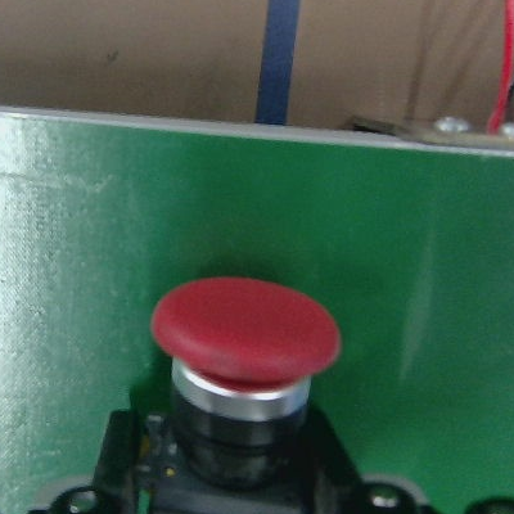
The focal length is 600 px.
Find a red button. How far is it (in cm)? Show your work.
Location: (248, 333)
Edges: (154, 333), (338, 333)
Span in the image = 338 - 154 = 184 px
Real span ~ 3.9 cm
Depth = focal length * real span / span in the image = 600 * 3.9 / 184 = 12.7 cm
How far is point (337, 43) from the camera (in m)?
0.20
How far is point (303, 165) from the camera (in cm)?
13.7
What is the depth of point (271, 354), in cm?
12.0
